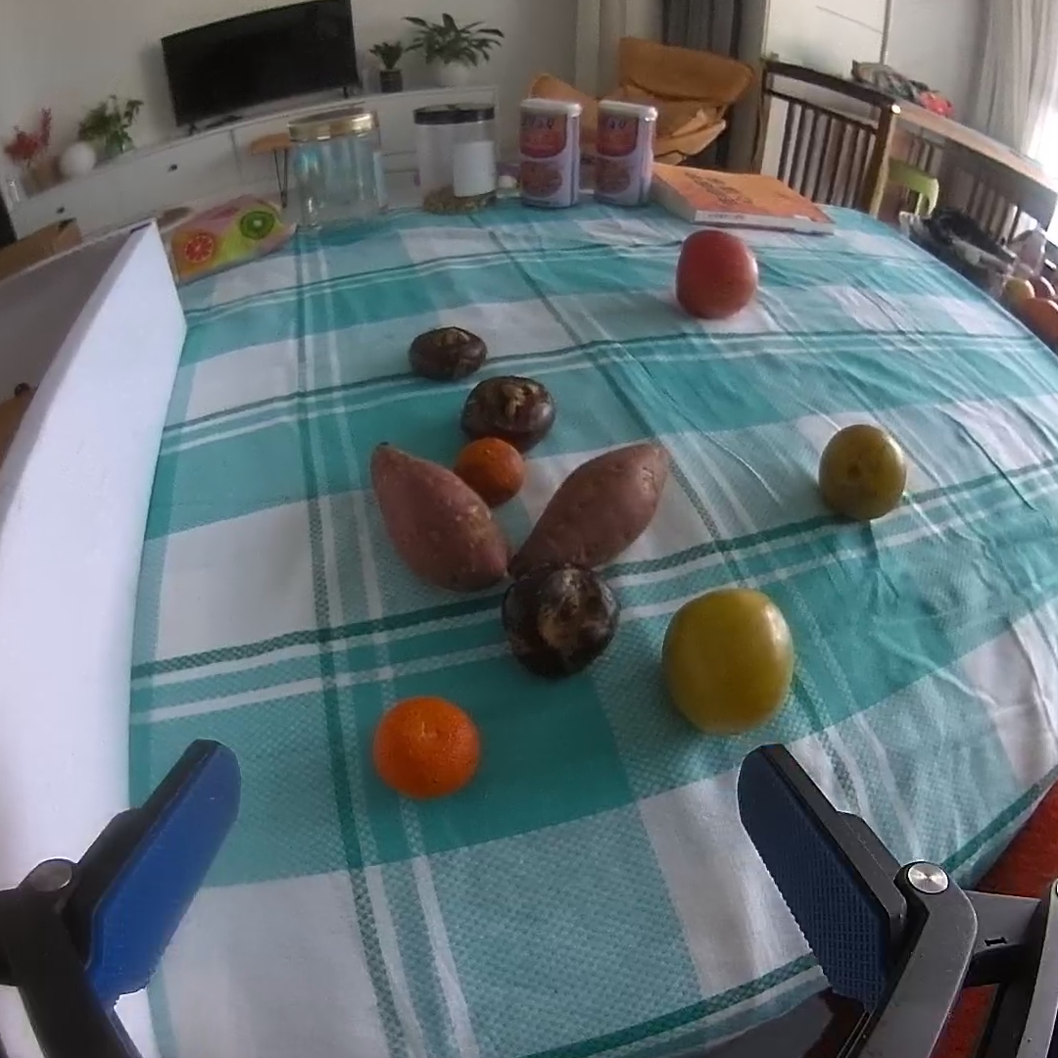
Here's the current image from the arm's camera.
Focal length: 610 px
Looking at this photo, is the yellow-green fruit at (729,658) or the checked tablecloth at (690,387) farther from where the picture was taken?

the checked tablecloth

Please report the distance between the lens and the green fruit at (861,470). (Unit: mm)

250 mm

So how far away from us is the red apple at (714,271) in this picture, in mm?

359 mm

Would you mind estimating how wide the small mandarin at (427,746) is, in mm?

35 mm

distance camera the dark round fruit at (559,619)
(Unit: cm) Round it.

21 cm

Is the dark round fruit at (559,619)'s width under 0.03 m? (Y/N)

N

